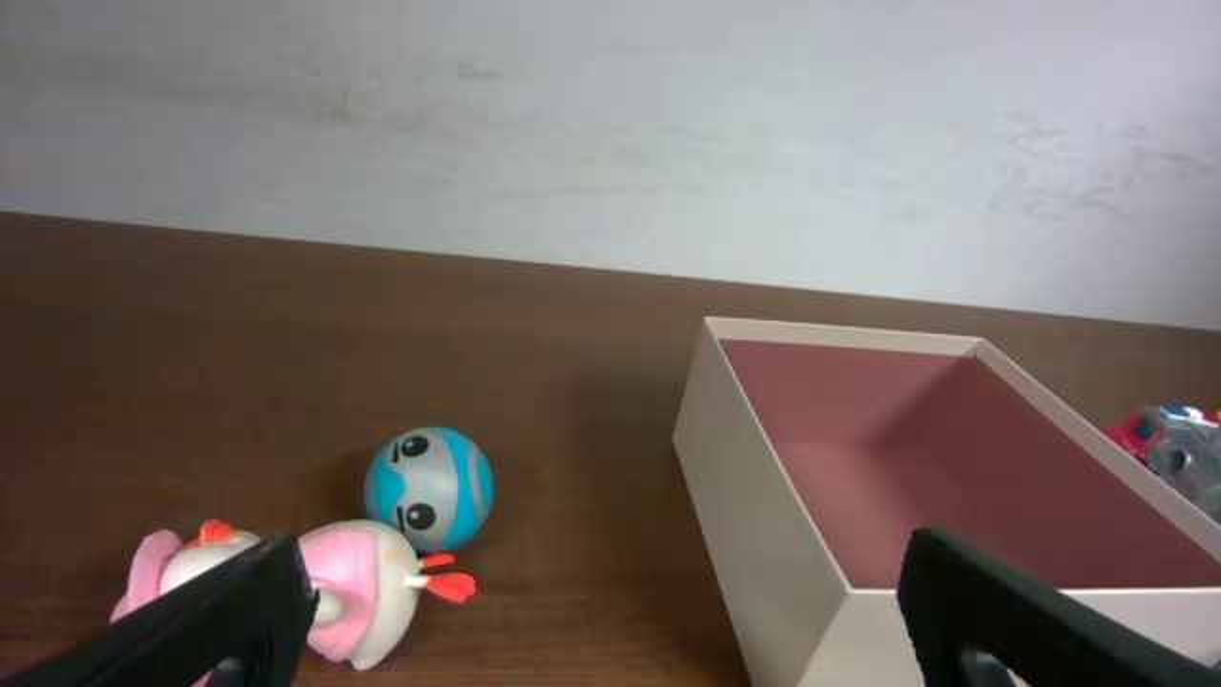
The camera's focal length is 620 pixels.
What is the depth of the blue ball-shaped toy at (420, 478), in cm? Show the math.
Physical size ~ 5.5 cm
Edge pixels: (381, 452), (481, 520)
Apparent size = sqrt((481 - 381)**2 + (520 - 452)**2) = 121 px
Depth = focal length * physical size / apparent size = 620 * 5.5 / 121 = 28.2 cm
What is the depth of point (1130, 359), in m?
0.647
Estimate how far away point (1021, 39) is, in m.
0.570
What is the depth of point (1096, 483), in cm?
31.6
